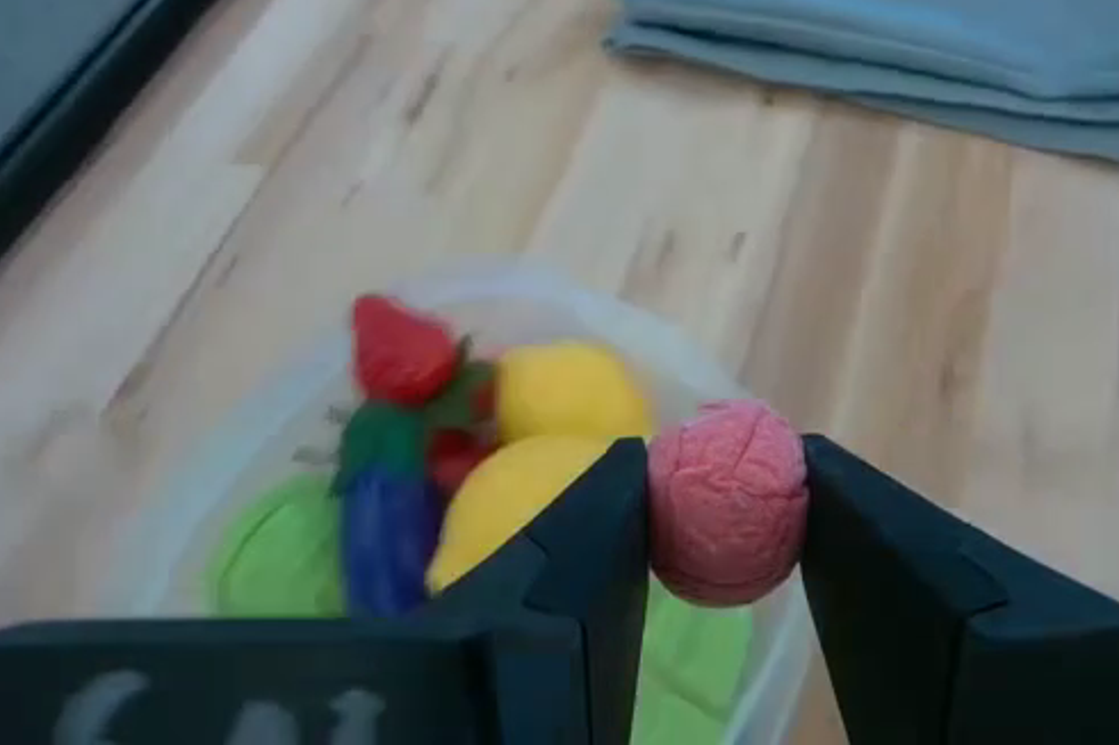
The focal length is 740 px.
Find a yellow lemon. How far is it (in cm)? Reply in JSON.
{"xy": [534, 468], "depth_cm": 18.2}
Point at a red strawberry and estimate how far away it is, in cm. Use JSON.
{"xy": [406, 349], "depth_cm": 21.6}
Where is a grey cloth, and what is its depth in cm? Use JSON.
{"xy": [990, 28], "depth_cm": 30.4}
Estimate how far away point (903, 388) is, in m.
0.252
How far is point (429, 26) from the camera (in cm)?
36.3
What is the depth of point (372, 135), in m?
0.333
